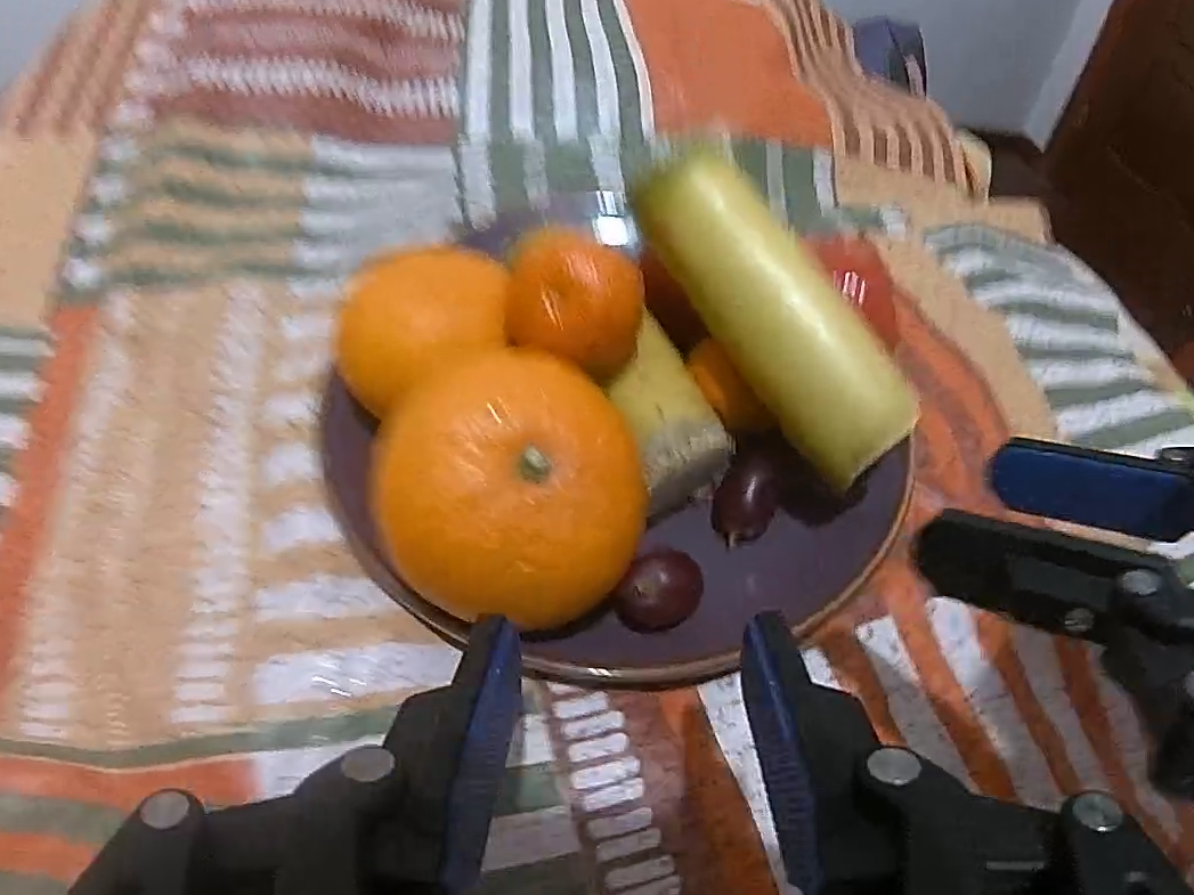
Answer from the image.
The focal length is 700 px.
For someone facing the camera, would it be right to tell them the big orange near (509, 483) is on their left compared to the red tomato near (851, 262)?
no
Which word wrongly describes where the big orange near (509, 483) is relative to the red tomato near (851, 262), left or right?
right
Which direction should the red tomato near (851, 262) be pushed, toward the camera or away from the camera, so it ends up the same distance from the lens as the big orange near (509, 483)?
toward the camera
